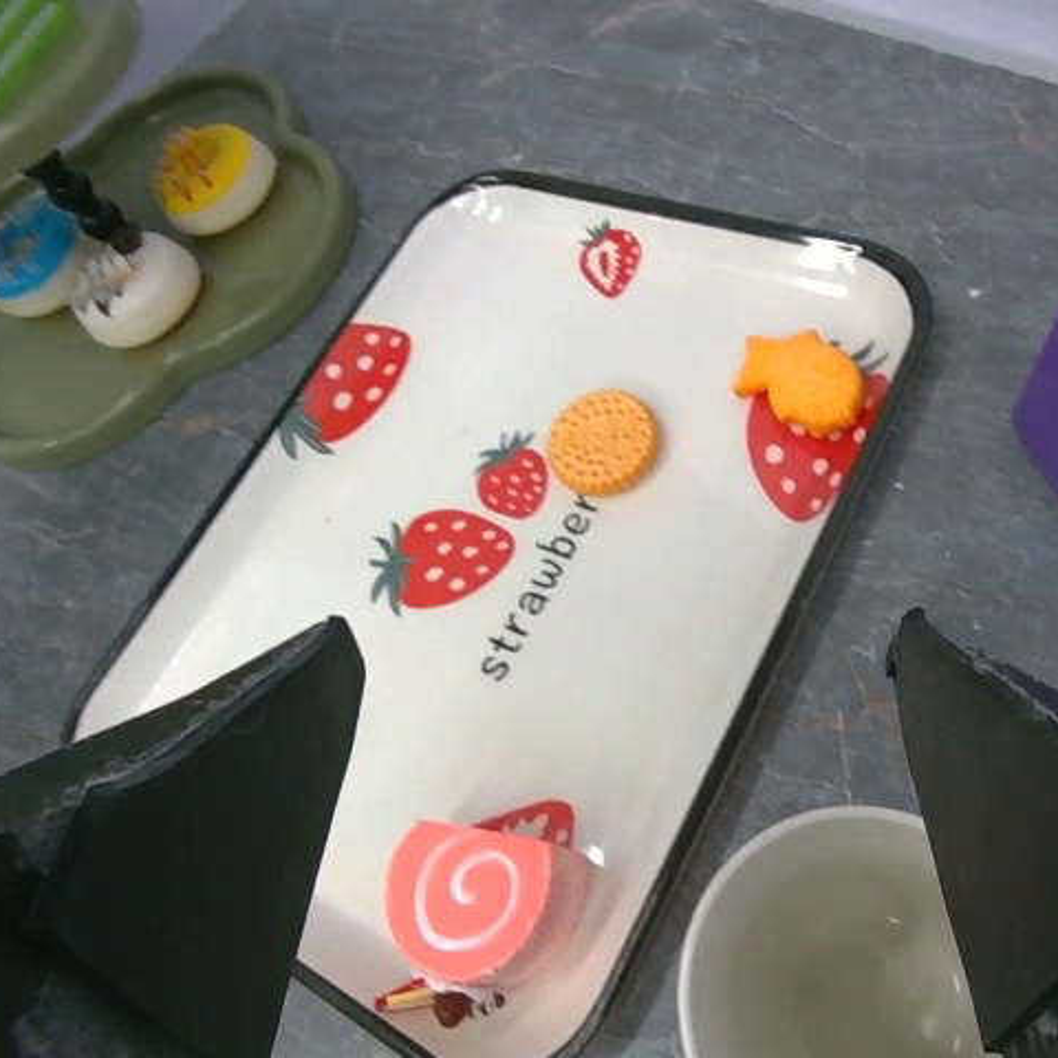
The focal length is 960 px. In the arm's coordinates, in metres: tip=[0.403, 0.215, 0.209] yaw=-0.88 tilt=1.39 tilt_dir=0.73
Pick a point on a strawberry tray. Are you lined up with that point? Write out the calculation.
Strawberry tray: at (571, 622)
Where the gripper would land if lowered straight down: (762, 857)
Error right in the picture ≈ -0.069 m
Error up in the picture ≈ 0.091 m
Picture right, in the arm's axes = (cos(yaw), sin(yaw)) = (cos(-0.88), sin(-0.88)) = (0.637, -0.771)
Picture up, in the arm's axes = (-sin(yaw), cos(yaw)) = (0.771, 0.637)
Move = error right × picture right + error up × picture up = -0.069 × (0.637, -0.771) + 0.091 × (0.771, 0.637) = (0.026, 0.111) m
New position = tip + move = (0.403, 0.215) + (0.026, 0.111) = (0.429, 0.326) m
Distance to move = √(0.026² + 0.111²) = 0.114 m
Lined up (within 0.02 m)? 0.114 ≥ 0.02, so no
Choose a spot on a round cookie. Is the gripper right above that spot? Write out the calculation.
Round cookie: at (602, 435)
Where the gripper would land if lowered straight down: (762, 857)
Error right in the picture ≈ -0.054 m
Error up in the picture ≈ 0.169 m
Picture right, in the arm's axes = (cos(yaw), sin(yaw)) = (cos(-0.88), sin(-0.88)) = (0.637, -0.771)
Picture up, in the arm's axes = (-sin(yaw), cos(yaw)) = (0.771, 0.637)
Move = error right × picture right + error up × picture up = -0.054 × (0.637, -0.771) + 0.169 × (0.771, 0.637) = (0.096, 0.149) m
New position = tip + move = (0.403, 0.215) + (0.096, 0.149) = (0.499, 0.364) m
Distance to move = √(0.096² + 0.149²) = 0.177 m
Lined up (within 0.02 m)? 0.177 ≥ 0.02, so no
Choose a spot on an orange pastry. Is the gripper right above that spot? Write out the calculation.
Orange pastry: at (799, 369)
Where the gripper would land if lowered straight down: (762, 857)
Error right in the picture ≈ 0.028 m
Error up in the picture ≈ 0.182 m
Picture right, in the arm's axes = (cos(yaw), sin(yaw)) = (cos(-0.88), sin(-0.88)) = (0.637, -0.771)
Picture up, in the arm's axes = (-sin(yaw), cos(yaw)) = (0.771, 0.637)
Move = error right × picture right + error up × picture up = 0.028 × (0.637, -0.771) + 0.182 × (0.771, 0.637) = (0.158, 0.094) m
New position = tip + move = (0.403, 0.215) + (0.158, 0.094) = (0.561, 0.309) m
Distance to move = √(0.158² + 0.094²) = 0.184 m
Lined up (within 0.02 m)? 0.184 ≥ 0.02, so no
